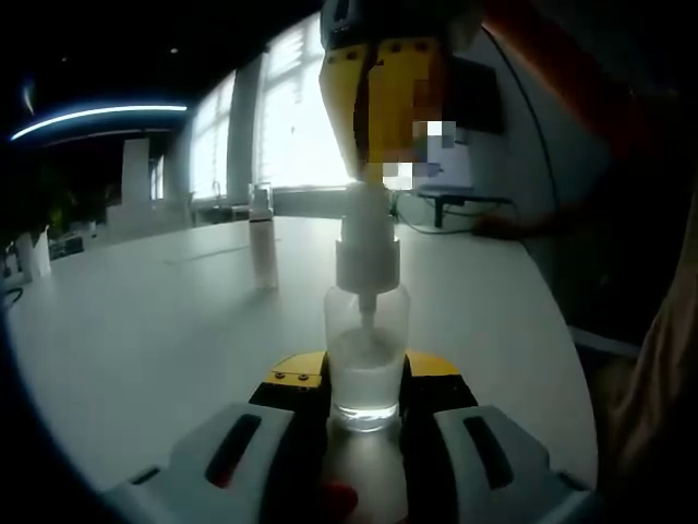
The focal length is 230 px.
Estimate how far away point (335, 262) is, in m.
0.361
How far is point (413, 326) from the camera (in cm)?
18.5
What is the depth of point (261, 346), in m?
0.150
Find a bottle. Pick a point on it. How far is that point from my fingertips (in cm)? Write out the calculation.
Where the fingertips would meet: pixel (350, 342), depth ≈ 12.4 cm
Bottle: pixel (366, 308), depth ≈ 7.7 cm
Forward = object depth − fingertip depth = 7.7 − 12.4 = -4.7 cm
Right of the fingertips ≈ 0.7 cm
Down from the fingertips ≈ -3.2 cm
Distance = √(forward² + right² + down²) = √((-4.7)² + 0.7² + (-3.2)²) = 5.7 cm
